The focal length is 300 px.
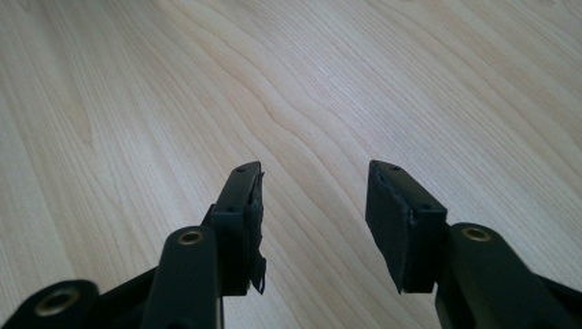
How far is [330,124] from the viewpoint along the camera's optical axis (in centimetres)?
18.2

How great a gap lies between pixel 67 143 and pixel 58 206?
0.042 m

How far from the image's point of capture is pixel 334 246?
0.524ft

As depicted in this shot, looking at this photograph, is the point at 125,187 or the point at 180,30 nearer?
the point at 125,187

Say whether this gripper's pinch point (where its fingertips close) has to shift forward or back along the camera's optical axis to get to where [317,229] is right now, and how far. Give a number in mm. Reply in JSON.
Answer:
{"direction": "forward", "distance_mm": 51}

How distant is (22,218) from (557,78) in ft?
1.098

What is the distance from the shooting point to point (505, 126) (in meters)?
0.171

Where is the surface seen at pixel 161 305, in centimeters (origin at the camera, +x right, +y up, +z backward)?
(-2.2, -2.4, -5.0)

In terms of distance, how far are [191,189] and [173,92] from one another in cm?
7.0

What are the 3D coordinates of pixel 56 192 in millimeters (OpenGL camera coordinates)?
(-146, -18, -184)

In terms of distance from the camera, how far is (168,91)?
0.200 m

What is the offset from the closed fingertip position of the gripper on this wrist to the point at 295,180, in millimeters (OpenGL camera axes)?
(-6, -3, -60)

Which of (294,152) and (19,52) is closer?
(294,152)

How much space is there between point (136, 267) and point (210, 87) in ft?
0.390

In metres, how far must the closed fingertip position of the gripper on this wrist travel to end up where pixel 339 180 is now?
0.061

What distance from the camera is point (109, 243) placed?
6.73 inches

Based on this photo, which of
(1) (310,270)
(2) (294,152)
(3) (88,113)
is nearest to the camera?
(1) (310,270)

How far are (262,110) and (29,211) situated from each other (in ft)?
0.515

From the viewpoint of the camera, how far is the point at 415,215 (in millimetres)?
70

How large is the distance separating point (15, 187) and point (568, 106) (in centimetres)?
34.0

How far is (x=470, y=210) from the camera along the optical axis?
0.521 ft

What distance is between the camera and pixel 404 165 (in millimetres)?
170

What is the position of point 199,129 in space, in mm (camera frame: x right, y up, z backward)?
(-57, 22, -189)

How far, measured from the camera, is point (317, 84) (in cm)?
19.1

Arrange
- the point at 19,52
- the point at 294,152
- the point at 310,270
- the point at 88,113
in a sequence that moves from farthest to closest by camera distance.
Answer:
the point at 19,52
the point at 88,113
the point at 294,152
the point at 310,270

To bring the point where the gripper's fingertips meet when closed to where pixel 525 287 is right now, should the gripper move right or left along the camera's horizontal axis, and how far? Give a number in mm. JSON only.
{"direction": "right", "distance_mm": 33}
